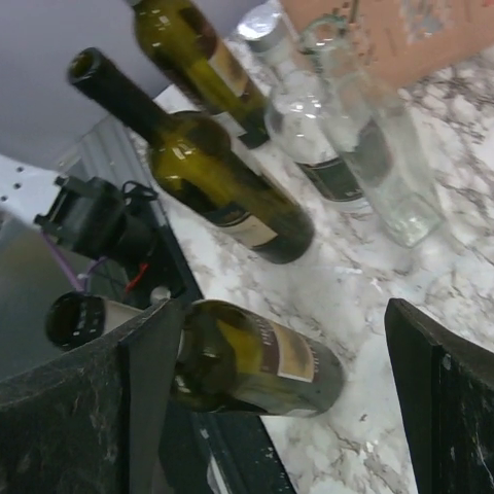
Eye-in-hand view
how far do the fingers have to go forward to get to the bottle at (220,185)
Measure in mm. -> 195
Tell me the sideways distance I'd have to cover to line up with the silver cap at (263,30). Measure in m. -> left: 0.020
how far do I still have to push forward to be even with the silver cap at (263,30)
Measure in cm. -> 23.2
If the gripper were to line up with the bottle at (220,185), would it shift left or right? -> left
